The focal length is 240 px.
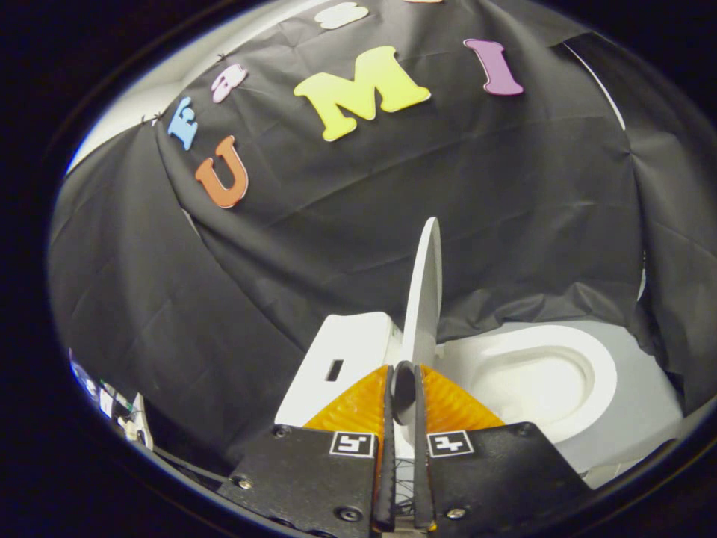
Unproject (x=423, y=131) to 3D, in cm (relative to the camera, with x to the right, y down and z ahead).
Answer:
(19.1, -53.2, 66.2)

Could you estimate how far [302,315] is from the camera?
4.623ft

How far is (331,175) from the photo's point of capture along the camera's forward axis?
0.848m

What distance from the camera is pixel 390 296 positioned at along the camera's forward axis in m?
1.188

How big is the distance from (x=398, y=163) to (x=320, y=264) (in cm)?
63.6

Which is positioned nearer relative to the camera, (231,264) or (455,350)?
(455,350)

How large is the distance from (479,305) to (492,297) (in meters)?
0.084

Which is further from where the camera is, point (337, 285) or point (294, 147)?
point (337, 285)

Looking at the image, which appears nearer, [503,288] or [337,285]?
[503,288]

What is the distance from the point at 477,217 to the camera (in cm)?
82.2

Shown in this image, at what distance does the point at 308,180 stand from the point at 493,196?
713mm

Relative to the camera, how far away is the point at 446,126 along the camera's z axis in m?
0.629

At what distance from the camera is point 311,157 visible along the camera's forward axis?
32.08 inches

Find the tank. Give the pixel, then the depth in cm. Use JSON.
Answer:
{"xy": [340, 359], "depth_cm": 44.2}

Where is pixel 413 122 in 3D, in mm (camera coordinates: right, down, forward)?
(152, -566, 647)

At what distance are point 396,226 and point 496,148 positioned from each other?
0.519 metres

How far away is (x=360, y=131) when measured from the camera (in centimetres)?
71.3

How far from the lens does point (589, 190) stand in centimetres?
52.1

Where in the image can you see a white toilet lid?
(426, 291)
